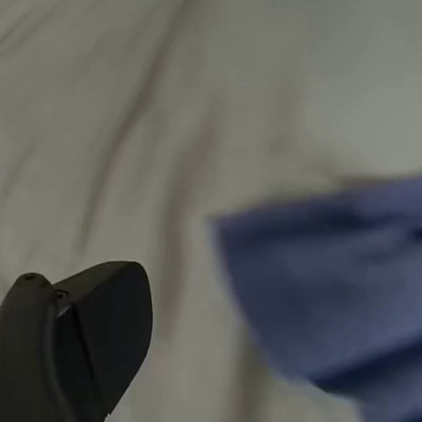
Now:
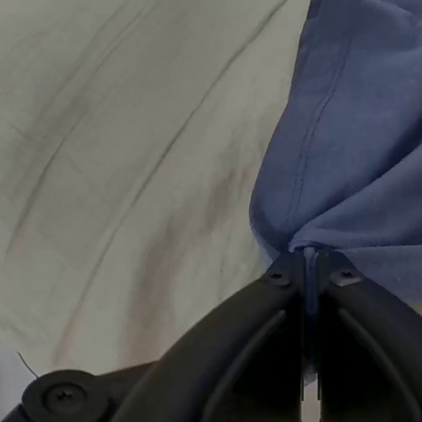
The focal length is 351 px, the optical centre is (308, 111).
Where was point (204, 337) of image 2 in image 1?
on the gripper
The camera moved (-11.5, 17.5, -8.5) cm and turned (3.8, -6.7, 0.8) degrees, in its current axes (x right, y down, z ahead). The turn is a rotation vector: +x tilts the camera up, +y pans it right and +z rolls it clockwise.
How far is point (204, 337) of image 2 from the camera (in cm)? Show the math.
Same point in image 1: it moves with the camera, so can't triangulate
Depth ~ 6.3 cm
